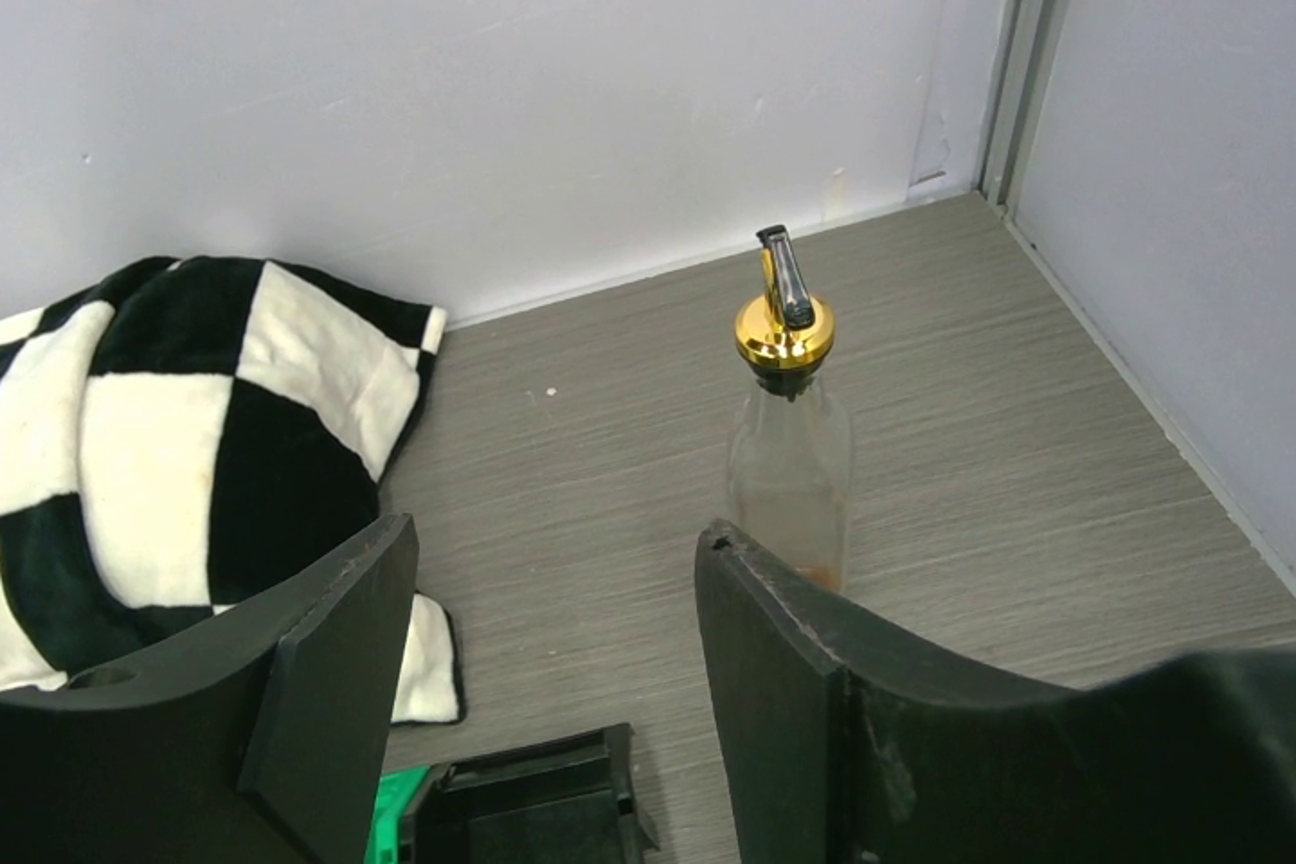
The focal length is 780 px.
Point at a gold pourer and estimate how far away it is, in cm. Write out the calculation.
Pixel: (783, 324)
Opposite edges: (780, 225), (786, 371)
Apparent size = sqrt((786 - 780)^2 + (371 - 225)^2) = 146 px
Real size ≈ 5.1 cm
Distance = focal length * real size / apparent size = 780 * 5.1 / 146 = 27.2 cm
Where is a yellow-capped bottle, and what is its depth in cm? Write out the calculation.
Pixel: (794, 436)
Opposite edges: (742, 408), (843, 408)
Apparent size = 843 - 742 = 101 px
Real size ≈ 4.1 cm
Distance = focal length * real size / apparent size = 780 * 4.1 / 101 = 31.7 cm
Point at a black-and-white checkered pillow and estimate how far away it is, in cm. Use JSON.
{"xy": [94, 463], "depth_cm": 46.1}
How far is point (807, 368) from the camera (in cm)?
27.7
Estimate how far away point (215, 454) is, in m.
0.476
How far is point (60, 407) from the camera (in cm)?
47.0
